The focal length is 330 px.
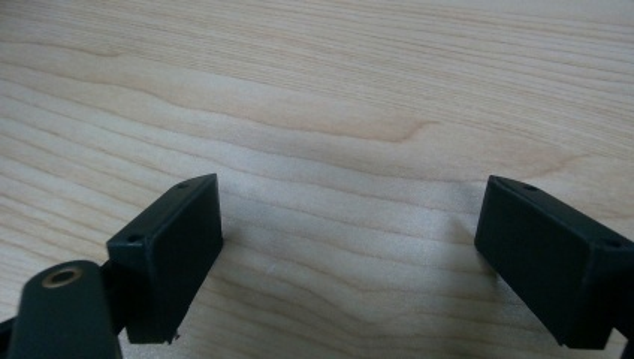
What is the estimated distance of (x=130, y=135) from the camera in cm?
12.2

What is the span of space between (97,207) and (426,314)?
0.110 metres

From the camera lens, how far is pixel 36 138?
121 mm

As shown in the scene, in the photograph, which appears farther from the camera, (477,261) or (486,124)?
(486,124)

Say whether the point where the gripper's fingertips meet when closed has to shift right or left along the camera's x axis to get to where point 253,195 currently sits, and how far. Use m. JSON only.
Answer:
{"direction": "left", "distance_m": 0.030}

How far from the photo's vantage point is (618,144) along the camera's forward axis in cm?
11.8

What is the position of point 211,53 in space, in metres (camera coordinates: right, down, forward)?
(-0.046, -0.055, 0.141)

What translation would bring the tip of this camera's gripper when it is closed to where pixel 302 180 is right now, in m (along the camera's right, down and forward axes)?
(-0.014, -0.006, 0.000)

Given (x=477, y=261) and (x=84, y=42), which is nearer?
(x=477, y=261)

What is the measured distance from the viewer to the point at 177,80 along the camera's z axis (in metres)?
0.134

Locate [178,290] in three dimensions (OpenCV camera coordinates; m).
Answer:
(-0.029, 0.024, 0.068)

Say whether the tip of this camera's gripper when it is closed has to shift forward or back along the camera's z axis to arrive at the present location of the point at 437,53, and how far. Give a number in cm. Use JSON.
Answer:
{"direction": "forward", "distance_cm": 2.8}

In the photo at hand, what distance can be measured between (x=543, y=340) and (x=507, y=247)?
34 millimetres

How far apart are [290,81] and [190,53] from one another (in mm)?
48

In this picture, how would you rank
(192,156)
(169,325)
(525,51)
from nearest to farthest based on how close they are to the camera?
(169,325), (192,156), (525,51)

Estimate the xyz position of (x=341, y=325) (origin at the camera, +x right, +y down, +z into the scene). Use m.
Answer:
(0.007, 0.041, 0.091)

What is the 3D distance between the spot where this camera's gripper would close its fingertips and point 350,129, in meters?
0.027

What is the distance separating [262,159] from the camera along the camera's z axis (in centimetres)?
11.6

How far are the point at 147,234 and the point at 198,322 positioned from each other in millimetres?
44

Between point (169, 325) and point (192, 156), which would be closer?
point (169, 325)

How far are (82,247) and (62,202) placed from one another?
0.78 inches

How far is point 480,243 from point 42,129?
0.529 feet

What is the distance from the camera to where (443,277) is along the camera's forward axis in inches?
3.81

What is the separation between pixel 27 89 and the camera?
132 millimetres

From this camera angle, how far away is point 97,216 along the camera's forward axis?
0.107 m

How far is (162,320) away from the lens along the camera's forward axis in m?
0.063

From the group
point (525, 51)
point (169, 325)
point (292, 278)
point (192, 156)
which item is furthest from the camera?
point (525, 51)
